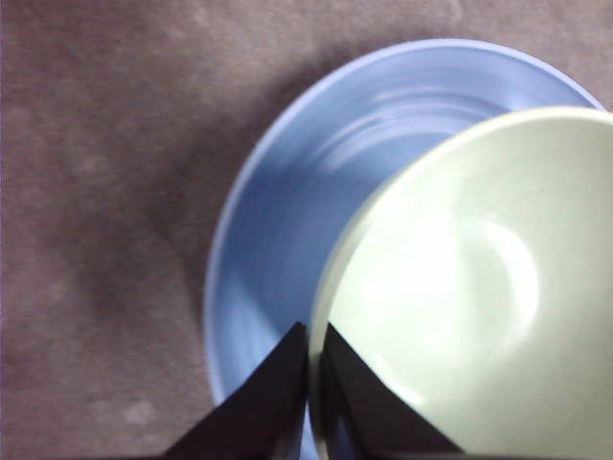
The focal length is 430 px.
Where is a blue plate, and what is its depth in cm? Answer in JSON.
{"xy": [390, 104], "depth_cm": 17.3}
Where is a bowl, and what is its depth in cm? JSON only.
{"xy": [466, 285], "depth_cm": 15.9}
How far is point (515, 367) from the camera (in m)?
0.160
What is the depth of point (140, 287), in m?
0.159
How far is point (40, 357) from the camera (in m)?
0.149
